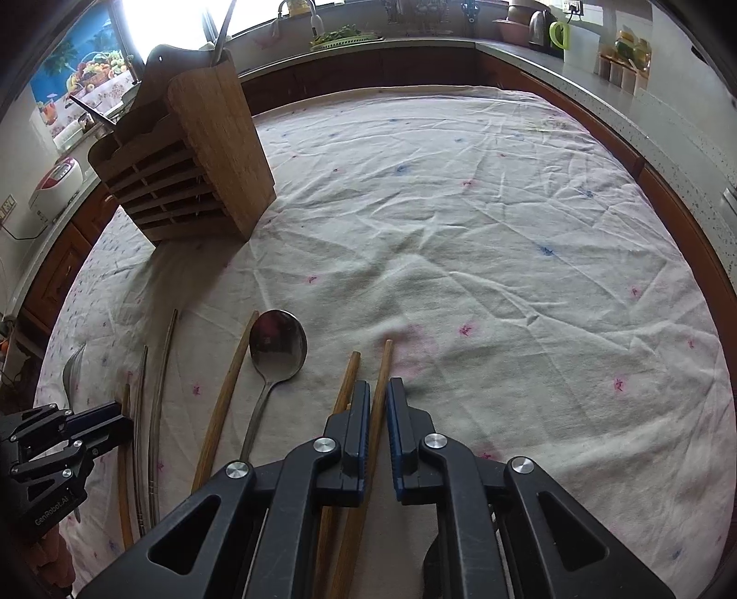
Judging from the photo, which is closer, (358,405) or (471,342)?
(358,405)

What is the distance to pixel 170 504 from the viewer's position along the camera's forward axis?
103mm

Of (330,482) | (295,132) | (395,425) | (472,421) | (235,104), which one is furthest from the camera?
(295,132)

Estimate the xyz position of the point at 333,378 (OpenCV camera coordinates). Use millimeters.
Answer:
(-20, 30, 133)

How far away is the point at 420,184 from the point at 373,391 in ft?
0.519

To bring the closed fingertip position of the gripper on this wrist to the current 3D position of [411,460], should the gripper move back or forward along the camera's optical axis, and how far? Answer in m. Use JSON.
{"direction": "back", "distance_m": 0.060}

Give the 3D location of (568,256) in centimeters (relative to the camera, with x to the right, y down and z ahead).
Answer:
(12.4, -3.8, 14.8)

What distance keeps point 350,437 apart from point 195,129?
0.186 m

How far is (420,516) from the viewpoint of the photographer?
9.6 centimetres

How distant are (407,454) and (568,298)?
0.424 feet

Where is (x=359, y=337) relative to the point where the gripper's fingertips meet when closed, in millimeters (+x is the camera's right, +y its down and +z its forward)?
(-9, -25, 13)

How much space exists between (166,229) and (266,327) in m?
0.175

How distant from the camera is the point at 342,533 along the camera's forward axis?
0.311 ft

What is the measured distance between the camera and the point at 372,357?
0.136 metres

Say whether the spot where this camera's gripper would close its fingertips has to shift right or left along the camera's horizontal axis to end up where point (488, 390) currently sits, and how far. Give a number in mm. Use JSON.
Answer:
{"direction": "right", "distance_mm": 51}

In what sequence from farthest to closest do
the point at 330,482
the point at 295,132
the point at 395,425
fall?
1. the point at 295,132
2. the point at 395,425
3. the point at 330,482

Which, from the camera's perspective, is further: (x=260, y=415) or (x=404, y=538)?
(x=260, y=415)

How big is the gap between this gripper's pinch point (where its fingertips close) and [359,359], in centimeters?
1.9

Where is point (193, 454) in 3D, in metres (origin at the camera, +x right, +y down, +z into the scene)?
(-0.100, 0.076, 0.119)

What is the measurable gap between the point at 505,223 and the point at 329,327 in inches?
5.17

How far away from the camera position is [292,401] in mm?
130

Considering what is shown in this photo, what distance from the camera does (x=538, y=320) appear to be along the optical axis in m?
0.131

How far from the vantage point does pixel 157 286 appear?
19.1 centimetres

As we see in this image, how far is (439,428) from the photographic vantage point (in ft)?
0.374

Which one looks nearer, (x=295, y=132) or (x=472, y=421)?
(x=472, y=421)

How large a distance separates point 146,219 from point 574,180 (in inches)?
15.52

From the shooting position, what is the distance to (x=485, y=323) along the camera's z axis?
136 millimetres
